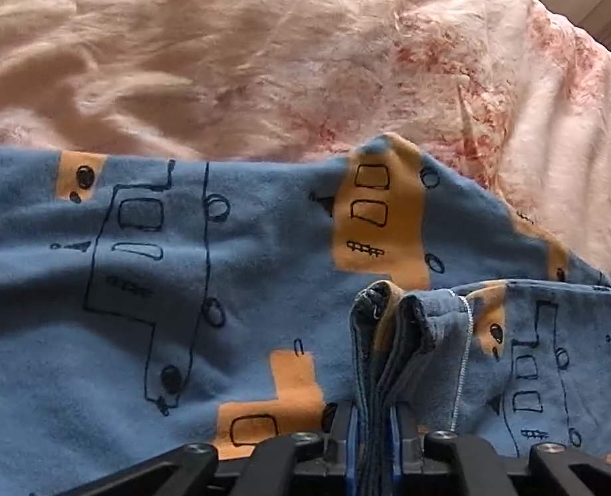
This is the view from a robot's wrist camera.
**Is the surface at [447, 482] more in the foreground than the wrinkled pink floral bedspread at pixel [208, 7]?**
yes

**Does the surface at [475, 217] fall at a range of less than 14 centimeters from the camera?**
no

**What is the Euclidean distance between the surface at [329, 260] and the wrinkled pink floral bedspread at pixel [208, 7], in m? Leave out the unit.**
0.136

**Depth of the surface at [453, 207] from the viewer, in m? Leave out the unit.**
0.222

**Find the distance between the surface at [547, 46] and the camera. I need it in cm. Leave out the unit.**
36.7

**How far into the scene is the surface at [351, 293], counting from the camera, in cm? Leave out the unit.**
19.7

